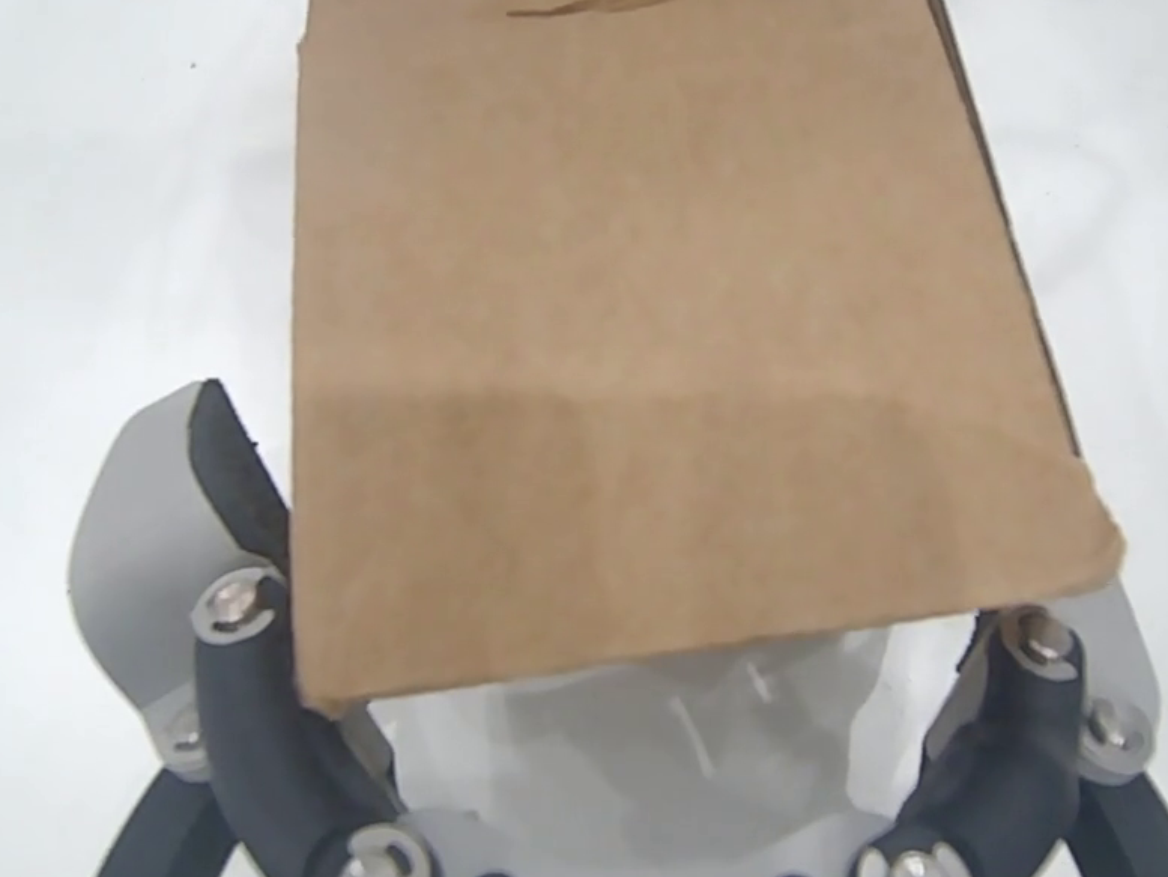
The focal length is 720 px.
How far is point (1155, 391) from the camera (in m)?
0.157
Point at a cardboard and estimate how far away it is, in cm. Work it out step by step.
Pixel: (668, 322)
Endpoints: (293, 349), (1013, 240)
Apparent size = sqrt((1013 - 293)^2 + (349 - 240)^2) = 728 px
True size: about 8.0 cm
Depth = focal length * true size / apparent size = 720 * 8.0 / 728 = 7.9 cm
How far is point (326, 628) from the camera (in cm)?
6.5
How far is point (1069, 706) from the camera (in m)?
0.077
